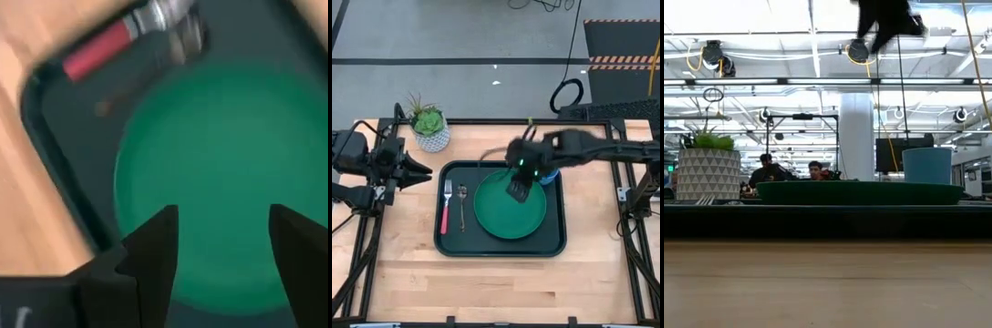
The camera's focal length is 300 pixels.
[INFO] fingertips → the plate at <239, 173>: 22.6 cm.
